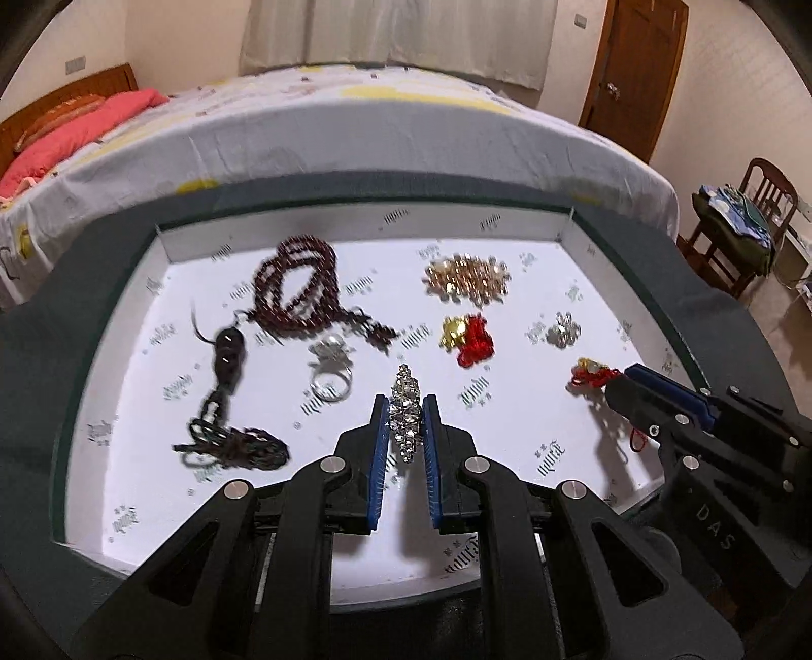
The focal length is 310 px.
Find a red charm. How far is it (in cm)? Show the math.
Position in the image: (477, 347)
Opposite edges: (473, 364), (484, 319)
Size in pixels = √((484 − 473)² + (364 − 319)²) = 46 px
Actual size ≈ 2.4 cm
Distance from the camera = focal length × actual size / size in pixels = 310 × 2.4 / 46 = 16.2 cm
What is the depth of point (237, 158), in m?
0.312
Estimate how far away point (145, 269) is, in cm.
14.8
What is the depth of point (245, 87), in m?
0.611
